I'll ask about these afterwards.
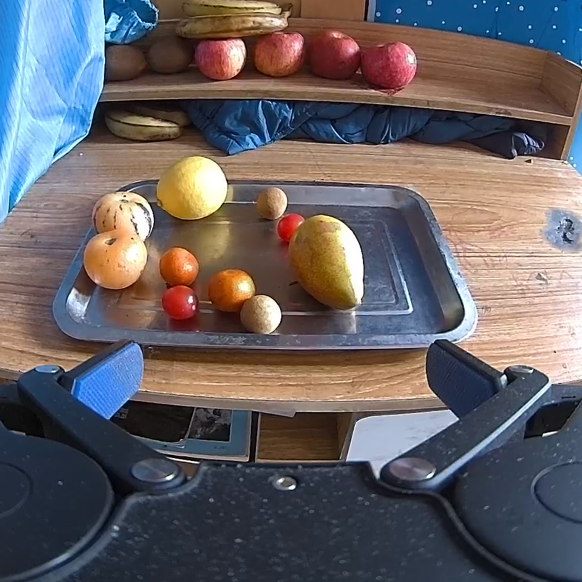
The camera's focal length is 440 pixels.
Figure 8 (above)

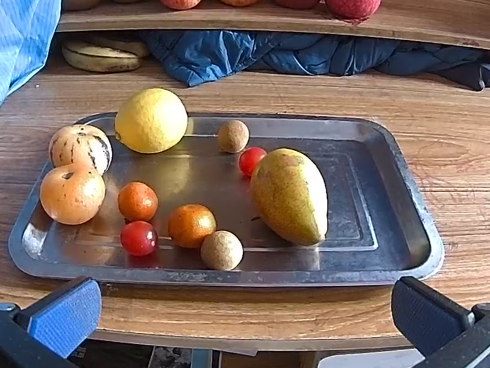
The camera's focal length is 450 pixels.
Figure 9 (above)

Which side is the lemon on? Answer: Left
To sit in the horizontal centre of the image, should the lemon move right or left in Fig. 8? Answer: Right
